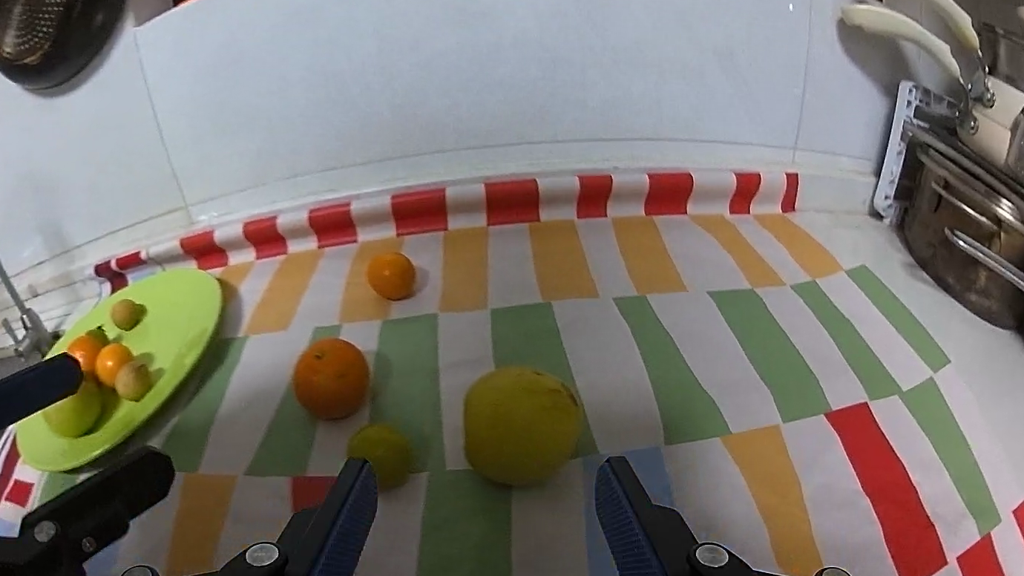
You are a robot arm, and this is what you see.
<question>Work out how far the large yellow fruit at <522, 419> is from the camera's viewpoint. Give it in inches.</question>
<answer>about 6.7 in</answer>
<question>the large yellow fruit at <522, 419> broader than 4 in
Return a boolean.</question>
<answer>false</answer>
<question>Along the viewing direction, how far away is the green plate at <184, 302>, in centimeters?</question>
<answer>about 31.6 cm</answer>
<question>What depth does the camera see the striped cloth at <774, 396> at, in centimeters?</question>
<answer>about 21.2 cm</answer>
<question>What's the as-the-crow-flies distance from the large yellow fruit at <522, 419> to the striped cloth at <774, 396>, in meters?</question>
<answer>about 0.149 m</answer>
